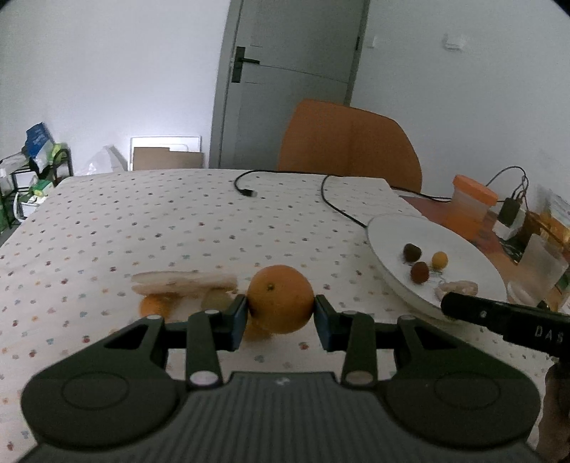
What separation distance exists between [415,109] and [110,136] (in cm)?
174.3

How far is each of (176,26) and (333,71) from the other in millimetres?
1026

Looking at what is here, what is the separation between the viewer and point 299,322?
0.140 m

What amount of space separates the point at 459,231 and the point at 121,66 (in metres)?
1.777

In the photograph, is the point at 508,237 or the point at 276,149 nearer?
the point at 508,237

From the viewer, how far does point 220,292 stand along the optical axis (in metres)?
0.200

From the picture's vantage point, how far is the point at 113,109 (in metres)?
1.235

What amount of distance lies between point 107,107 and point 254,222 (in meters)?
1.567

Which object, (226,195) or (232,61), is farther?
(232,61)

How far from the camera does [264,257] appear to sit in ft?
0.936

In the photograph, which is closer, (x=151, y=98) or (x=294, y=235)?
(x=294, y=235)

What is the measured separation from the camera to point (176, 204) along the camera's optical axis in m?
0.350

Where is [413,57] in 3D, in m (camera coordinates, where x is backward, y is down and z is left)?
(-0.975, -0.901, -0.651)

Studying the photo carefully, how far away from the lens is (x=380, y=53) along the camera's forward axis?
1215 mm

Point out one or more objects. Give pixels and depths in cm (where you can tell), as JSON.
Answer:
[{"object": "cluttered rack", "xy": [36, 167]}, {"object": "orange chair", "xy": [349, 150], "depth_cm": 75.2}, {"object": "pale peeled segment", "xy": [184, 280], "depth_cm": 19.0}, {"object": "blurred greenish fruit", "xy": [215, 300], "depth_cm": 19.0}, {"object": "dotted tablecloth", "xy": [142, 220], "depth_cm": 30.4}, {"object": "plate", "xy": [402, 231], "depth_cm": 34.5}]

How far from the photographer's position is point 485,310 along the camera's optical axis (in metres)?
0.129

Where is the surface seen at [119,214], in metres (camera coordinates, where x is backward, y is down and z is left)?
(-0.307, -0.032, 0.221)

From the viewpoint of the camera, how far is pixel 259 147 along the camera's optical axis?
163.3 cm
